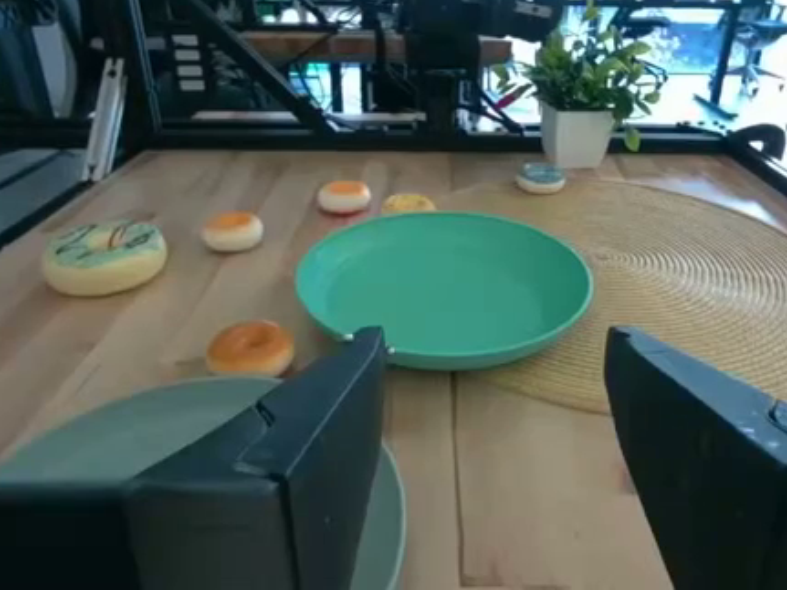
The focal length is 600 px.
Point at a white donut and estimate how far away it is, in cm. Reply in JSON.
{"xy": [103, 258], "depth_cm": 41.6}
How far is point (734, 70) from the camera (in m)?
4.504
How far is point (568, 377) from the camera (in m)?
0.348
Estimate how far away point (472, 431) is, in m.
0.311
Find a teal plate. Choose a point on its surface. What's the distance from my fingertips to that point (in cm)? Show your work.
Where the fingertips would meet: pixel (510, 363), depth ~ 10.9 cm
Teal plate: pixel (473, 287), depth ~ 42.7 cm
Forward = object depth - fingertip depth = 42.7 - 10.9 = 31.8 cm
Right of the fingertips ~ 0.5 cm
Down from the fingertips ~ 0.0 cm
Straight-line distance = sqrt(forward**2 + right**2 + down**2) = sqrt(31.8**2 + 0.5**2 + 0.0**2) = 31.8 cm
